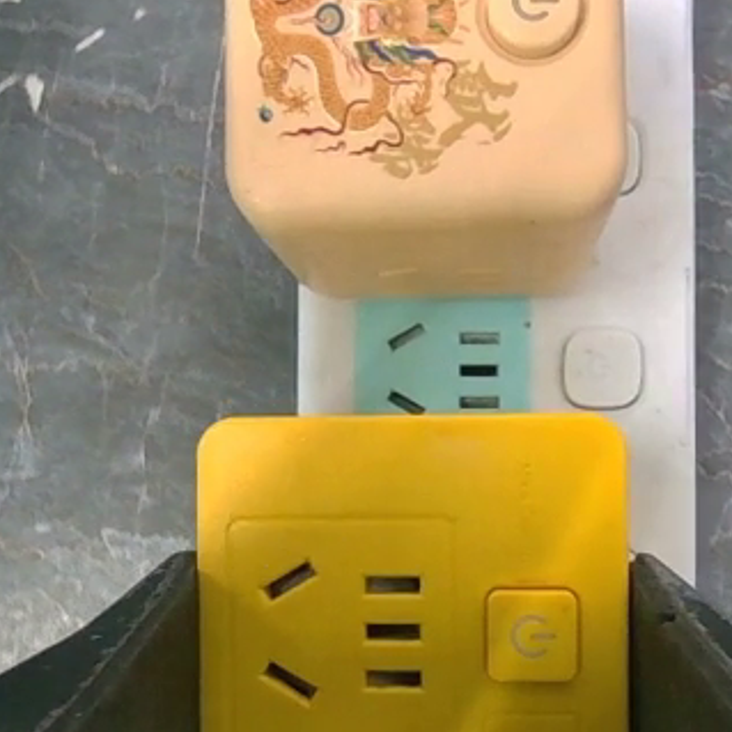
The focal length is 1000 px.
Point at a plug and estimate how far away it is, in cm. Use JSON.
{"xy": [423, 24], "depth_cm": 13.5}
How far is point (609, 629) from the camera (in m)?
0.131
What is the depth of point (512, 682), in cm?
13.1
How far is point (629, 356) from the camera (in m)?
0.192
